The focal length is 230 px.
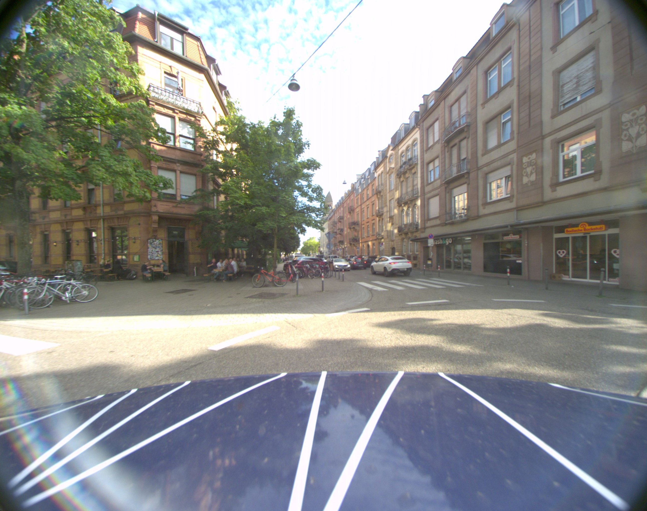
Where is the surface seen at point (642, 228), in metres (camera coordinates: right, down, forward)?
(11.96, -1.12, 8.56)

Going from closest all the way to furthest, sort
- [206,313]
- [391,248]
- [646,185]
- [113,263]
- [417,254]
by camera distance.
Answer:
[206,313] < [646,185] < [113,263] < [417,254] < [391,248]

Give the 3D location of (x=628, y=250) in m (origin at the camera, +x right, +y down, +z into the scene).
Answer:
(11.97, -0.31, 8.94)

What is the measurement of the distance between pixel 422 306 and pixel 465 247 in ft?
43.2

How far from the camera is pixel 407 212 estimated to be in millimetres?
27031

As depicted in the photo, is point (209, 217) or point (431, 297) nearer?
point (431, 297)

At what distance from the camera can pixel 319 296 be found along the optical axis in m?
9.38

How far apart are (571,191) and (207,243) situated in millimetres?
19920

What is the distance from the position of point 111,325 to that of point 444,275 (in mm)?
18676

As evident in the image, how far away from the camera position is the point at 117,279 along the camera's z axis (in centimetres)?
1463

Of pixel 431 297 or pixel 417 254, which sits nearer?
pixel 431 297

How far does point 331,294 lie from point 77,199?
11.2m

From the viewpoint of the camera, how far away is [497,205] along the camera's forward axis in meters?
14.8

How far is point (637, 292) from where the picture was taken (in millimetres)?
8690

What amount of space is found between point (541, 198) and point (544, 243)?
240cm

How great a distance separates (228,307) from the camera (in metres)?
7.73

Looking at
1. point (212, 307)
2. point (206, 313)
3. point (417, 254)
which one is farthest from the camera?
point (417, 254)

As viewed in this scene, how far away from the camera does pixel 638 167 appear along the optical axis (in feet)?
28.3

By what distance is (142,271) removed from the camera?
1430cm

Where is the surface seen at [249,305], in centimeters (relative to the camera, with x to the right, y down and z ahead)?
(-257, 163, 781)

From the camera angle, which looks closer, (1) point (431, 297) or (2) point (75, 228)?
(1) point (431, 297)

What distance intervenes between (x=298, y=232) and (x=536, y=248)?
1324 centimetres

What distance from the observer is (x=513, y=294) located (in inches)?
368
